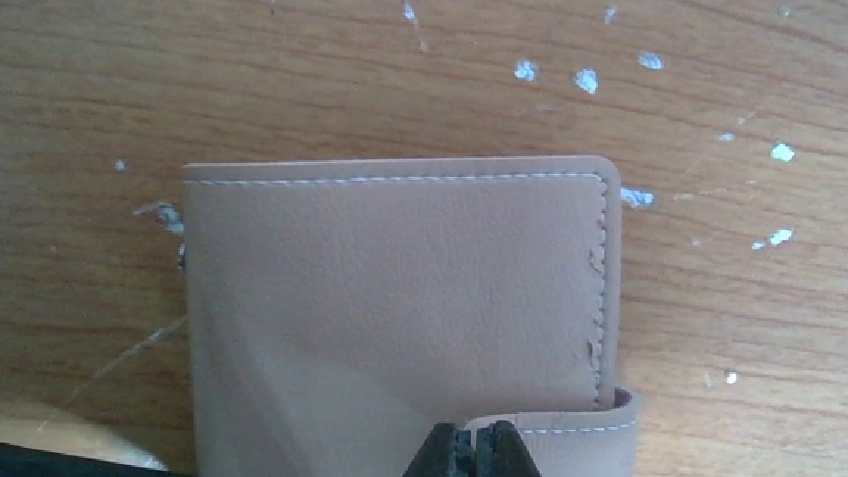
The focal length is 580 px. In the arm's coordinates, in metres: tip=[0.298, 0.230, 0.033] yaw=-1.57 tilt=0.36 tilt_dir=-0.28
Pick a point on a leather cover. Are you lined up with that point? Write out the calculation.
Leather cover: pixel (377, 301)
Spot straight below the gripper: (467, 389)
Error right in the image ≈ -0.016 m
Error up in the image ≈ 0.023 m
Image right, in the arm's axes = (cos(yaw), sin(yaw)) = (cos(-1.57), sin(-1.57)) = (0.001, -1.000)
Image up, in the arm's axes = (-sin(yaw), cos(yaw)) = (1.000, 0.001)
Move = error right × image right + error up × image up = -0.016 × (0.001, -1.000) + 0.023 × (1.000, 0.001) = (0.023, 0.016) m
Goal = tip + move = (0.298, 0.230) + (0.023, 0.016) = (0.321, 0.246) m
Distance to move = √(0.023² + 0.016²) = 0.028 m
Lined up (within 0.02 m)? 0.028 ≥ 0.02, so no
